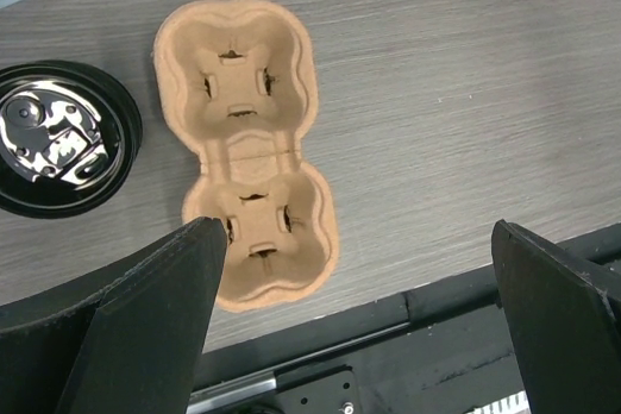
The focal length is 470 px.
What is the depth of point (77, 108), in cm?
27.7
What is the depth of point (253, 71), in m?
0.359
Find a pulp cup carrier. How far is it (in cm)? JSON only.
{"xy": [248, 155], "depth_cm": 32.1}
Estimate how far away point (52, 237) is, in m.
0.351
